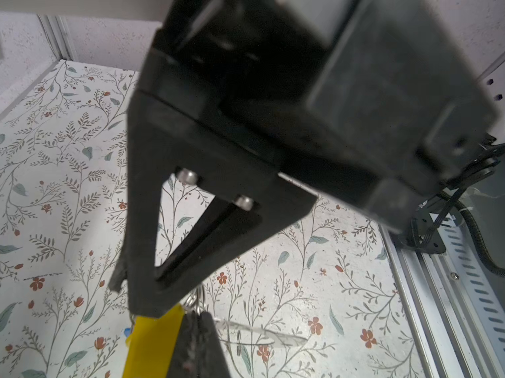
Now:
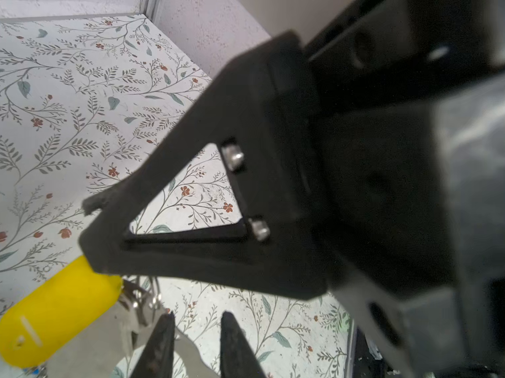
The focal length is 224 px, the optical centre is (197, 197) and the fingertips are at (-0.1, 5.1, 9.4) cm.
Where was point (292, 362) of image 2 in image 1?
[333, 251]
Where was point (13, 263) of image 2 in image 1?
[99, 311]
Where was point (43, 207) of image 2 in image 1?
[92, 263]
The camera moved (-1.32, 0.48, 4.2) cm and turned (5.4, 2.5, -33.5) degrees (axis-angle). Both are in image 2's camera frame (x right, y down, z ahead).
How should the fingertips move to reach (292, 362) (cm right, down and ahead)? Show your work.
Match in image 1: (333, 251)
Lens distortion: small, but non-square pixels can throw off triangulation
Estimated depth ≈ 28.3 cm
Right of the camera ≈ 12.2 cm
Down from the camera ≈ 19.7 cm
From the fingertips = (right, down, depth) - fingertips = (12.2, 19.7, 28.3) - (-0.1, 5.1, 9.4) = (12.3, 14.6, 18.9) cm
Is that point where the fingertips would close? no
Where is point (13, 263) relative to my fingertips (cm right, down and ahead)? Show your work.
Match in image 1: (99, 311)
Lens distortion: small, but non-square pixels can throw off triangulation
Estimated depth ≈ 21.4 cm
Right of the camera ≈ -17.4 cm
Down from the camera ≈ 6.0 cm
From the fingertips = (right, down, depth) - fingertips = (-17.4, 6.0, 21.4) - (-0.1, 5.1, 9.4) = (-17.3, 0.9, 12.0) cm
Is that point where the fingertips would close? no
